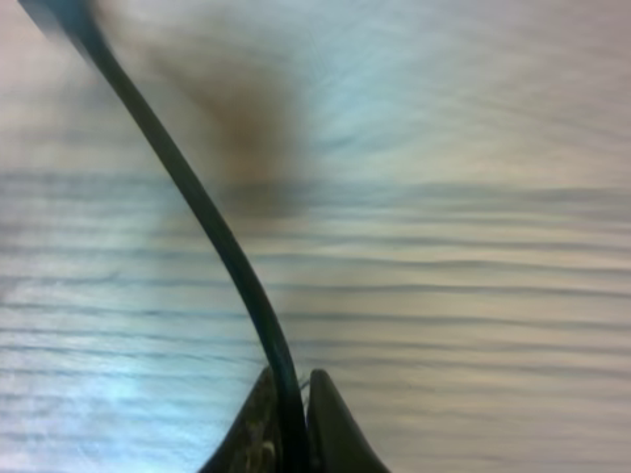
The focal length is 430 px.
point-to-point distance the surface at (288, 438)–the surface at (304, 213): 2.5 in
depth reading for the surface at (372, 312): 5.2 in
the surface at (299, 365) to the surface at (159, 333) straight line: 1.7 in
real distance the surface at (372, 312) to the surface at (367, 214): 1.2 in
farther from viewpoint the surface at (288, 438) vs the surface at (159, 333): The surface at (159, 333)
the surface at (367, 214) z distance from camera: 4.9 in
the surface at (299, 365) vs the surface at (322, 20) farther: The surface at (299, 365)
